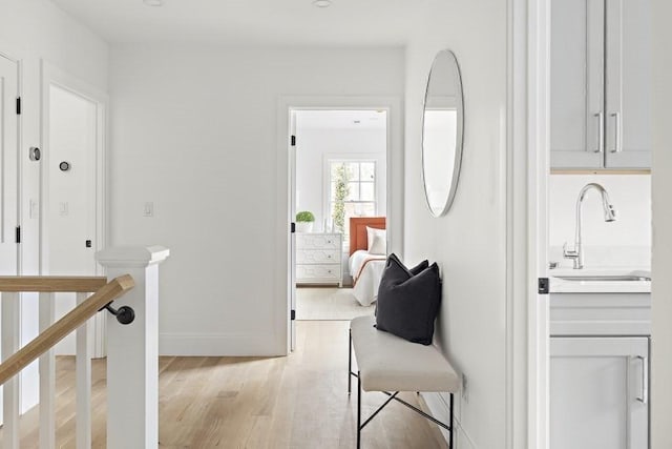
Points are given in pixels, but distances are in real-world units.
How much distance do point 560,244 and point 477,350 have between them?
0.79 m

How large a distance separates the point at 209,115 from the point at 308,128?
394 cm

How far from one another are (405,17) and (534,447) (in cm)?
281

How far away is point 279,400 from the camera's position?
3.24m

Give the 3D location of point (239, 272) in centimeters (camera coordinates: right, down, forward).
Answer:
(-77, 39, 424)

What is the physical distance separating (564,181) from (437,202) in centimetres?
66

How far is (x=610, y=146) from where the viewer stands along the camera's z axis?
81.0 inches

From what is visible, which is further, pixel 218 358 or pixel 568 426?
pixel 218 358

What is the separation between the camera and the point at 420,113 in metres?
3.52

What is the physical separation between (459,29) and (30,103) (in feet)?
8.20

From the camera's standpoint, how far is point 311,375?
3.71m

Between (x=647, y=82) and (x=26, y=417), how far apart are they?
138 inches

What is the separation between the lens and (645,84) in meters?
2.06

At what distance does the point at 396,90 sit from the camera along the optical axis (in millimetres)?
4230

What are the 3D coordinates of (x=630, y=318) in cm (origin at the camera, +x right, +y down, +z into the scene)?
(106, 34, 191)

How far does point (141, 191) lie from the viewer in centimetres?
421

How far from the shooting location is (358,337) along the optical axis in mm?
2844

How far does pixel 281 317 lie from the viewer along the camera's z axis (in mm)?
4238

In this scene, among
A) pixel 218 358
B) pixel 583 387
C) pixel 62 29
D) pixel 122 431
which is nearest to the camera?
pixel 122 431

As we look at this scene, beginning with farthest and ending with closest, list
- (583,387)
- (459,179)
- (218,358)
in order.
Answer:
(218,358) > (459,179) > (583,387)

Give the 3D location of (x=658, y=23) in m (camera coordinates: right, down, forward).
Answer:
(0.51, -0.31, 0.83)

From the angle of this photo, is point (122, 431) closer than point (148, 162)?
Yes

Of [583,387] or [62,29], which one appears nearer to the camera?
[583,387]
